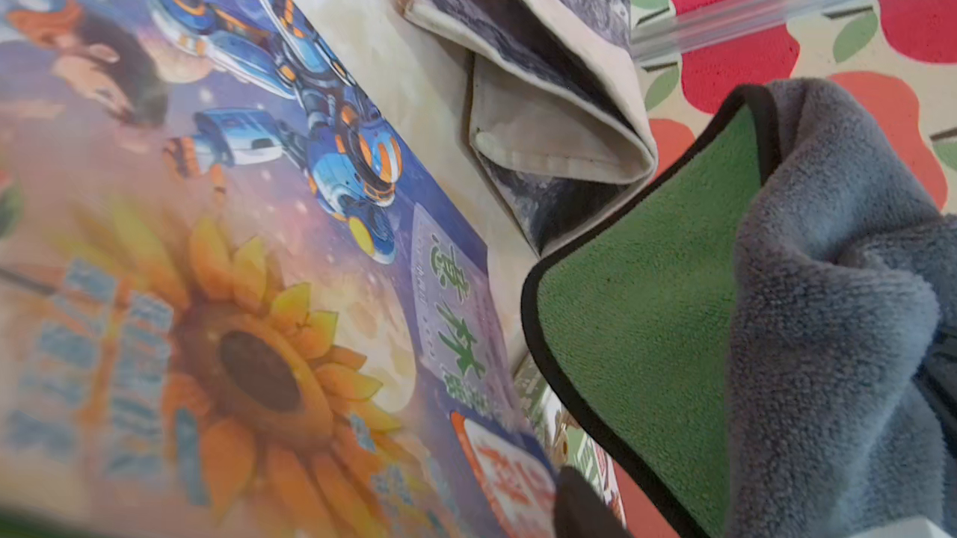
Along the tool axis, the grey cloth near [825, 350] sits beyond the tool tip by 0.033 metres.
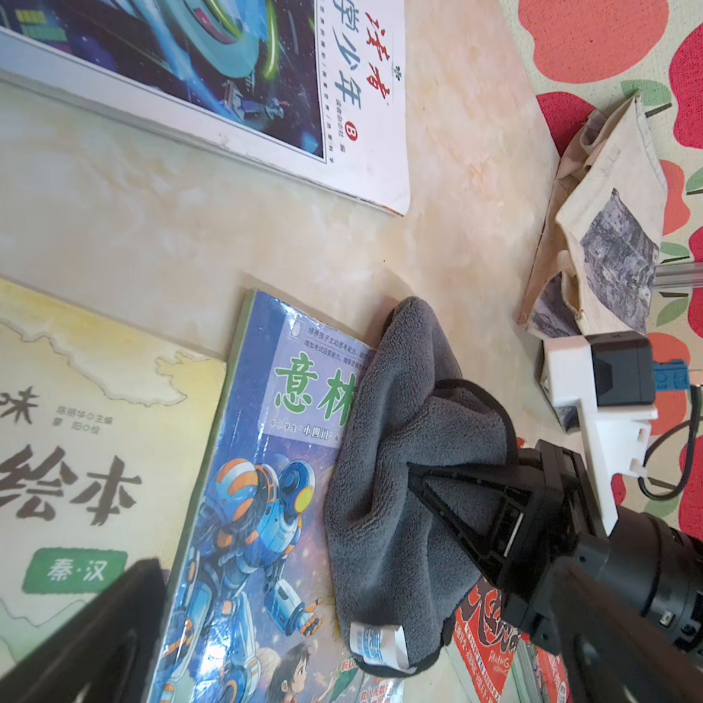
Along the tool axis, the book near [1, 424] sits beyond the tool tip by 0.046 metres.
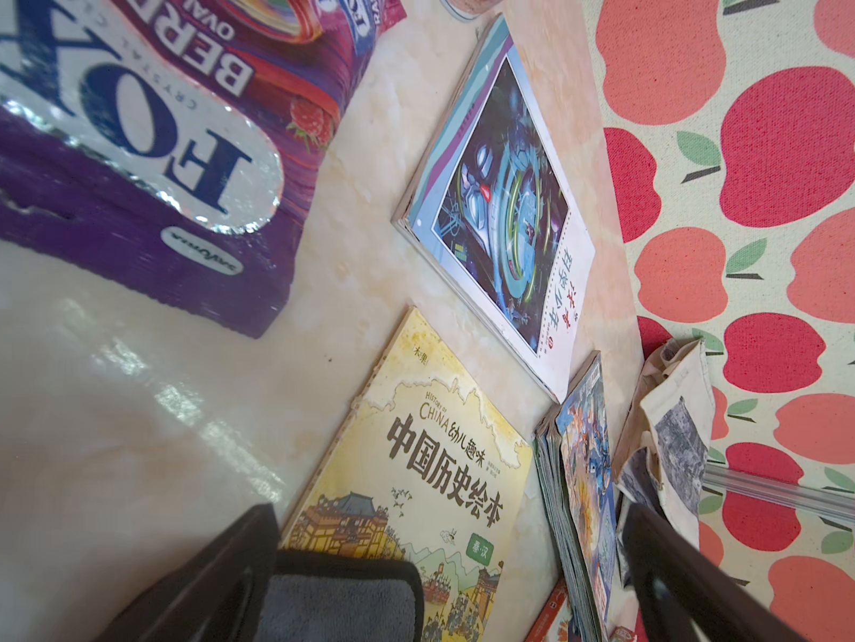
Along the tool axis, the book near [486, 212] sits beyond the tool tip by 0.200 metres.
